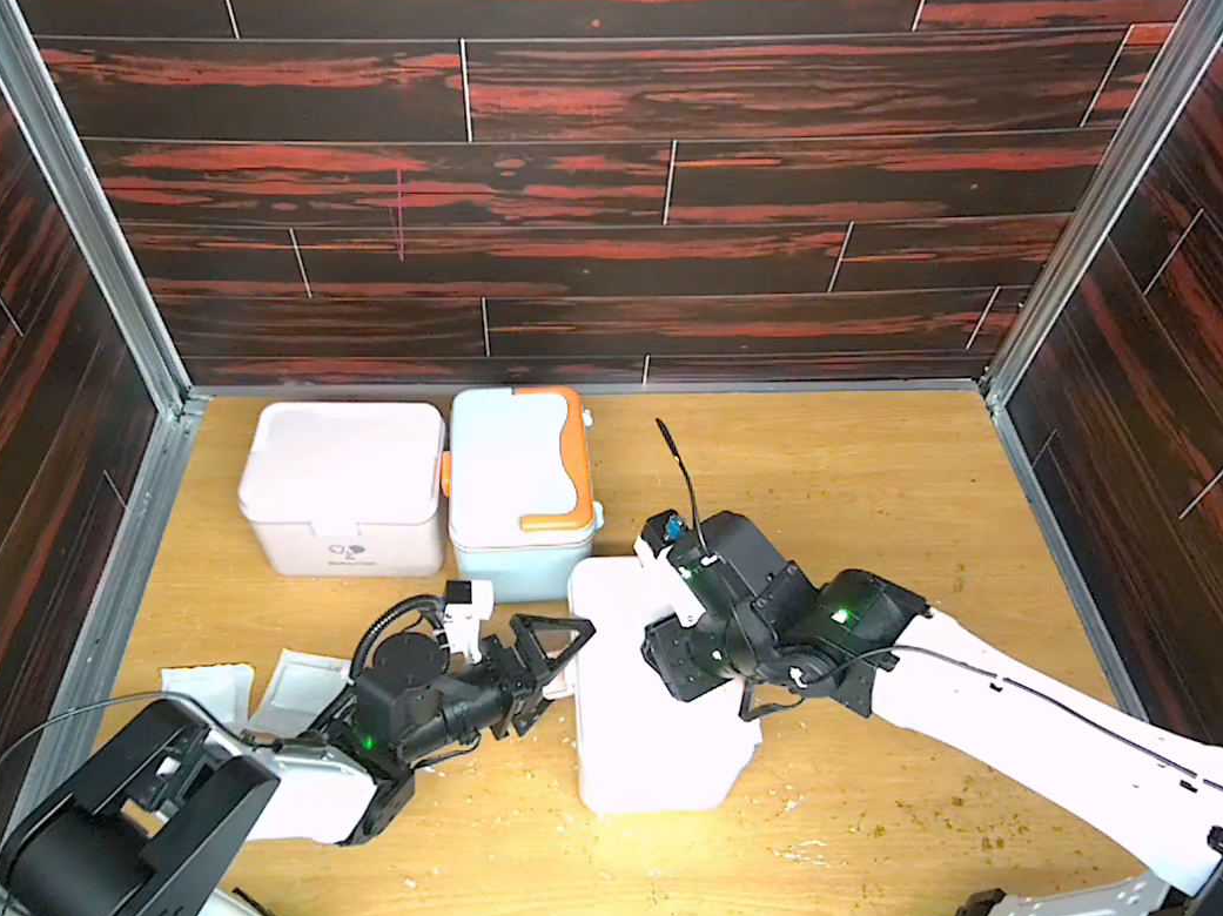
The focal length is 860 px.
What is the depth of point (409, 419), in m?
1.004
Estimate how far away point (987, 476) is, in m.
1.136
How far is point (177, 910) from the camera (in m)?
0.459
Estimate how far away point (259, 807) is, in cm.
48.5
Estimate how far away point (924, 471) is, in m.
1.137
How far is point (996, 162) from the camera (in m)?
0.971
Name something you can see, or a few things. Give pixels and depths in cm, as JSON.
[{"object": "pink medicine chest box", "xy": [329, 490], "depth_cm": 93.1}]
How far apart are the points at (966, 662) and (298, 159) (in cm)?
84.2
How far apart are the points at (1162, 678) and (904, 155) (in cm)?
64.2
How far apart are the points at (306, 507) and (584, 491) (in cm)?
30.3
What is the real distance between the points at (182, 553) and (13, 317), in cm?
33.0
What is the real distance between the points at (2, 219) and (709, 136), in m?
0.748
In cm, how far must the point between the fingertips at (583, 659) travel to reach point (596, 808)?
15.6
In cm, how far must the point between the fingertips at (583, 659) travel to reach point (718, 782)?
17.1
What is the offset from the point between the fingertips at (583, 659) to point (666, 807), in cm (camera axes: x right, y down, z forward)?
8.4, 15.4, 2.9
